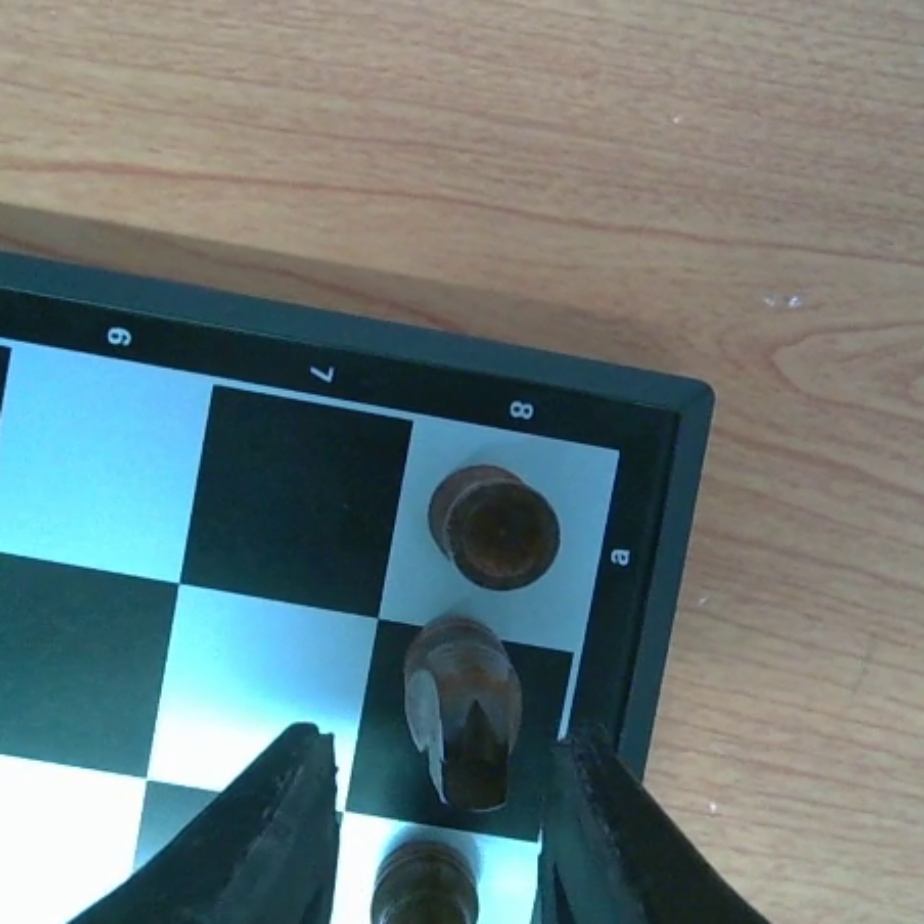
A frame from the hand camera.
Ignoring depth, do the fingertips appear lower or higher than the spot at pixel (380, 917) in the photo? higher
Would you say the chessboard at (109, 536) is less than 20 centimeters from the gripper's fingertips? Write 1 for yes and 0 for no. 1
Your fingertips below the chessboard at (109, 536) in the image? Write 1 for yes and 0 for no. 1
